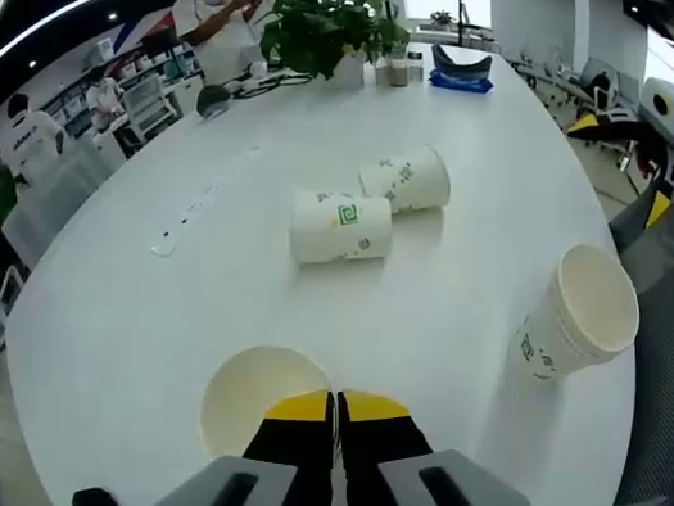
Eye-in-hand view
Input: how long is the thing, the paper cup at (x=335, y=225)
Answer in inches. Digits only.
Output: 3.2
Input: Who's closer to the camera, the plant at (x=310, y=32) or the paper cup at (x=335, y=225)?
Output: paper cup
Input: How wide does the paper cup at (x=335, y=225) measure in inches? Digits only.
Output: 2.2
